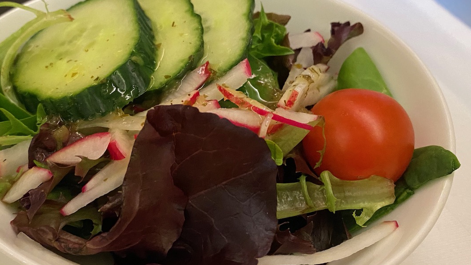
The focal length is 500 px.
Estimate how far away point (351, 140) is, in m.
0.132
